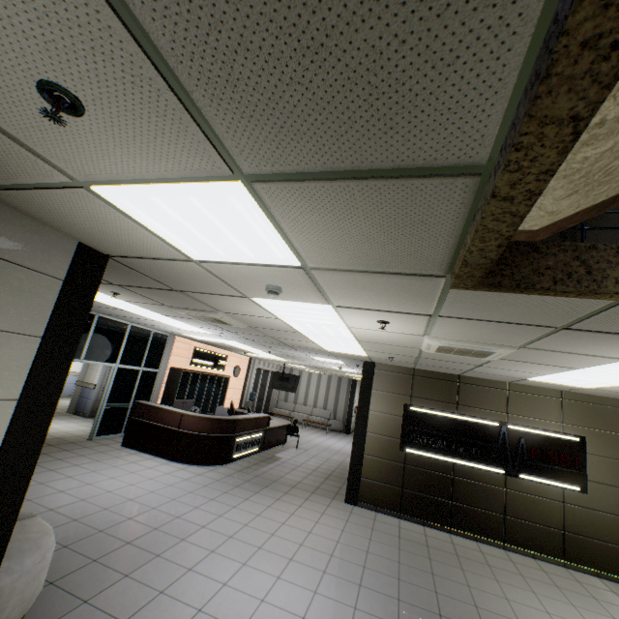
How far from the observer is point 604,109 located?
103 centimetres

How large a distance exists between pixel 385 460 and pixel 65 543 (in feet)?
19.2

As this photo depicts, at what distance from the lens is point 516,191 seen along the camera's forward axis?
1040mm

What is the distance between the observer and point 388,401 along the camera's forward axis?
749 centimetres

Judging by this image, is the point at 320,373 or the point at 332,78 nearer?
the point at 332,78

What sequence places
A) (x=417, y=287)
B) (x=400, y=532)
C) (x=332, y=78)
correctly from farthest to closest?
1. (x=400, y=532)
2. (x=417, y=287)
3. (x=332, y=78)

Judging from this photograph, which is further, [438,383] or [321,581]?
[438,383]

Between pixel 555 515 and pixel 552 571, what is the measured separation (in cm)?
96

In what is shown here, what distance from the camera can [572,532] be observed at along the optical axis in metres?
5.96

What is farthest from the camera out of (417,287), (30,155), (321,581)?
(321,581)

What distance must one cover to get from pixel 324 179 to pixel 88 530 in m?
5.61

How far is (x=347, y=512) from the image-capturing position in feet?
21.7

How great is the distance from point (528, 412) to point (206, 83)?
8161mm

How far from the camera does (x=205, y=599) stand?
341 centimetres

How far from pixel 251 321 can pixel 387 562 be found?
4364mm

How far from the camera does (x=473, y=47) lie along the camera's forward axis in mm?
733

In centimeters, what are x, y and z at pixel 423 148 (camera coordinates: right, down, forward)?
(38, -54, 105)

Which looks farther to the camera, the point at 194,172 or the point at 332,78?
the point at 194,172

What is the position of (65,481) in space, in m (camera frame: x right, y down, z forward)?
(-4.45, 3.13, 5.64)

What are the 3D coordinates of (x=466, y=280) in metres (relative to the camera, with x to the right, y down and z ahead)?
(0.92, -0.17, 1.82)

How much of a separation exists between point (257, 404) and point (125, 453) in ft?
35.4

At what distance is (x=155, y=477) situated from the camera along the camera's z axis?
6586 mm

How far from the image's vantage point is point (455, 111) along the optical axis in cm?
90
